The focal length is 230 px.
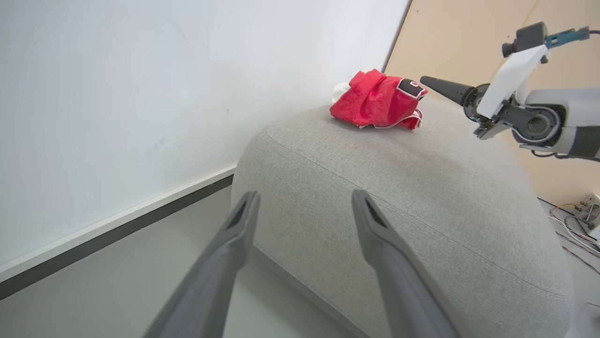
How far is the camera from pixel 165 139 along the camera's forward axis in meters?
0.496

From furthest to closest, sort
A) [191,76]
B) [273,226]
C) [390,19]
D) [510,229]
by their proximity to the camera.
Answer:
1. [390,19]
2. [191,76]
3. [273,226]
4. [510,229]

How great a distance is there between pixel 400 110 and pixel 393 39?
4.413 feet

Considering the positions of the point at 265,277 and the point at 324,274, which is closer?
the point at 324,274

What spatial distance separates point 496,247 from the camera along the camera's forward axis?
0.912 ft

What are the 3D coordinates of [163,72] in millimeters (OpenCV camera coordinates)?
(-258, -203, 426)

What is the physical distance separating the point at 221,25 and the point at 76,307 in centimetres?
60.8

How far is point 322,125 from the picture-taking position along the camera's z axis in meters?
0.422

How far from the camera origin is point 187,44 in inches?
17.19

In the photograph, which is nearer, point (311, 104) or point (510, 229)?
point (510, 229)

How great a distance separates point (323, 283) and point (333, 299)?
0.033m

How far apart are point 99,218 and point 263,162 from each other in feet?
1.218

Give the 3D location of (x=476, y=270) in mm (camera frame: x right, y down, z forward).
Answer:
(216, 111, 271)

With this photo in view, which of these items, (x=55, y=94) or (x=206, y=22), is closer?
(x=55, y=94)

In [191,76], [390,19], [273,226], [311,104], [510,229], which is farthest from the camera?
[390,19]

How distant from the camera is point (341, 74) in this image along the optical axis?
104.8cm

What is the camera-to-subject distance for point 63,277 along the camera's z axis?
416 mm

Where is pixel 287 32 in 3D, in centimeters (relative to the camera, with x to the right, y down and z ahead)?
(-3.5, -41.7, 64.2)

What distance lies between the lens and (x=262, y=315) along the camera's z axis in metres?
0.460

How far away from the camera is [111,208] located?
46.6cm

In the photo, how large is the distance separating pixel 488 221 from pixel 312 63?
72.6cm

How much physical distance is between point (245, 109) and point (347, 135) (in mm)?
369

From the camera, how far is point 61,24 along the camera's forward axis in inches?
11.12
